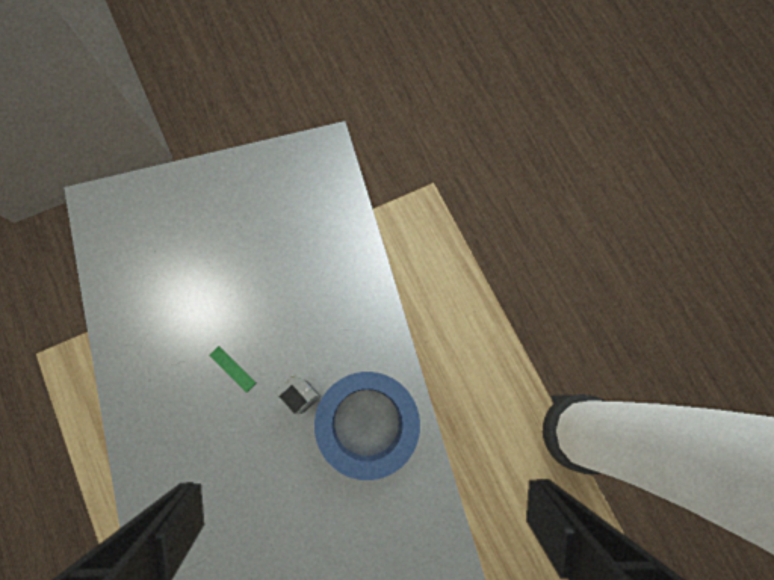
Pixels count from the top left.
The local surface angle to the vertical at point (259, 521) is 90°.
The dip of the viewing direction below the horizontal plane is 74°.
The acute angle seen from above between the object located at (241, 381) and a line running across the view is 43°.
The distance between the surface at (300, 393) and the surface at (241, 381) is 4.1 inches.
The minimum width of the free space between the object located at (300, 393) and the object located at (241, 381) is 1.5 inches.
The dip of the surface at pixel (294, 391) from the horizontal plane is 0°.
